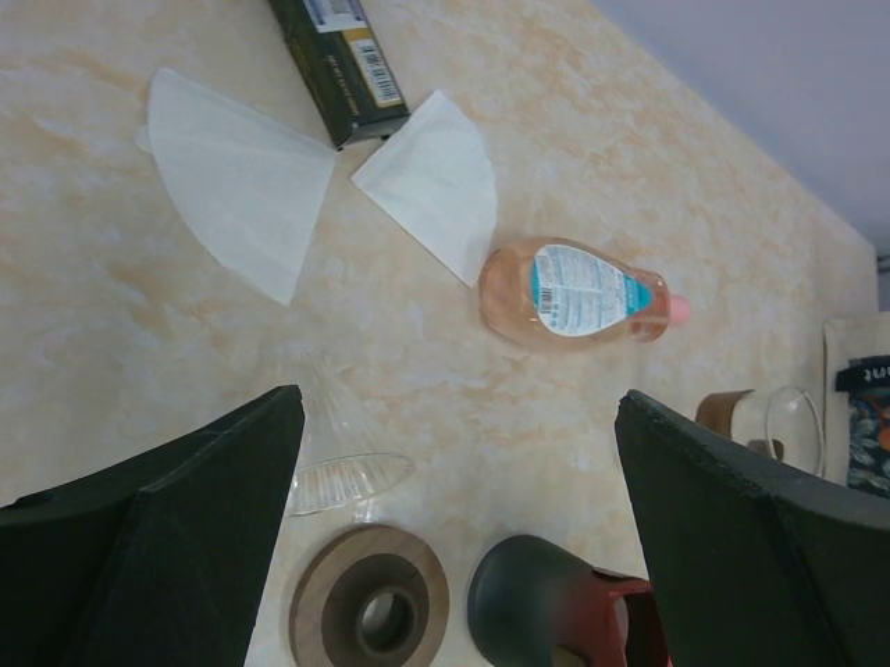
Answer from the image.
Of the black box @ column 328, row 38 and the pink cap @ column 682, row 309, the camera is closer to the black box.
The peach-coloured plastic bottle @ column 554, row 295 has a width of 0.078m.
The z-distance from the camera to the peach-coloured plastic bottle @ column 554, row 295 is 0.388m.
